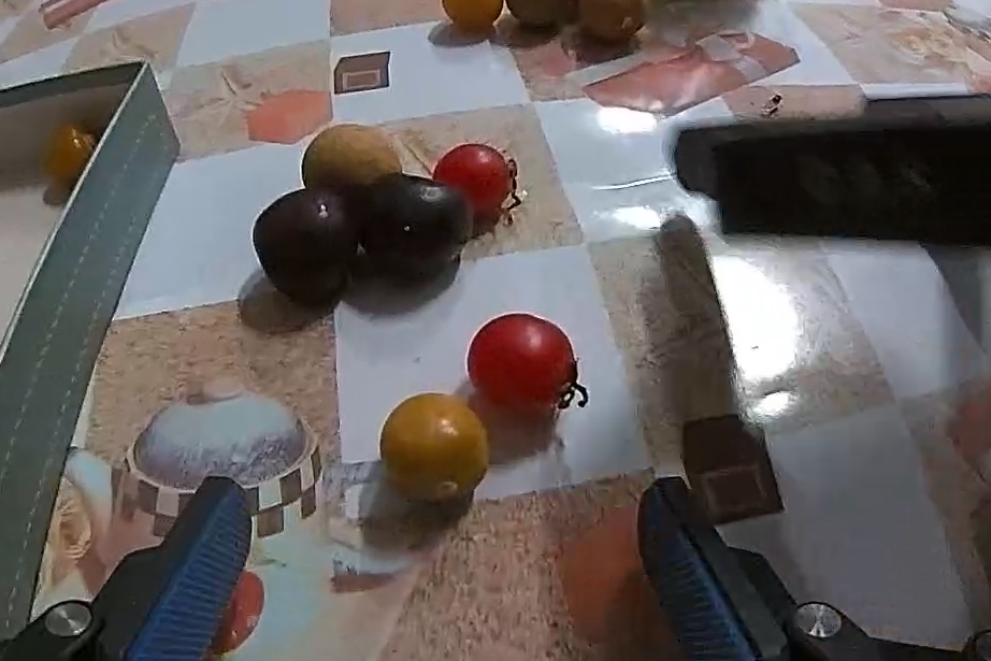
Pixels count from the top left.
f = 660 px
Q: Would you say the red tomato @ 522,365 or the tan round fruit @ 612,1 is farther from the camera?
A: The tan round fruit
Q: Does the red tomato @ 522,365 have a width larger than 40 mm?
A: No
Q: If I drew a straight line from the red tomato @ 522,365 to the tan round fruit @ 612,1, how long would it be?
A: 153 mm
